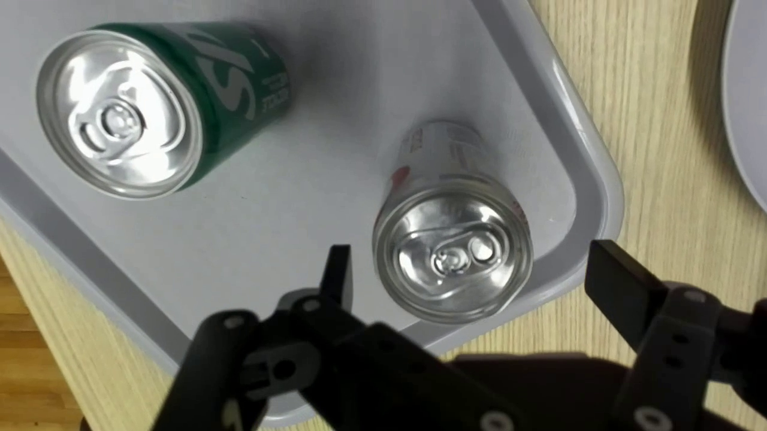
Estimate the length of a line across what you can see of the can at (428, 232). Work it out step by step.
True size: about 5.3 cm
Endpoints: (374, 258), (512, 194)
Size in pixels = sqrt((512 - 374)^2 + (258 - 194)^2) = 152 px
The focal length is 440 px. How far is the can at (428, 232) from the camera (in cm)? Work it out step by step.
Distance from the camera = focal length * true size / size in pixels = 440 * 5.3 / 152 = 15.3 cm
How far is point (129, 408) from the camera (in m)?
0.335
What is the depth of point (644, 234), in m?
0.258
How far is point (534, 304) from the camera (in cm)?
25.8
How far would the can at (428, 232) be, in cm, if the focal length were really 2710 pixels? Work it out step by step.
Distance from the camera = focal length * true size / size in pixels = 2710 * 5.3 / 152 = 94.5 cm
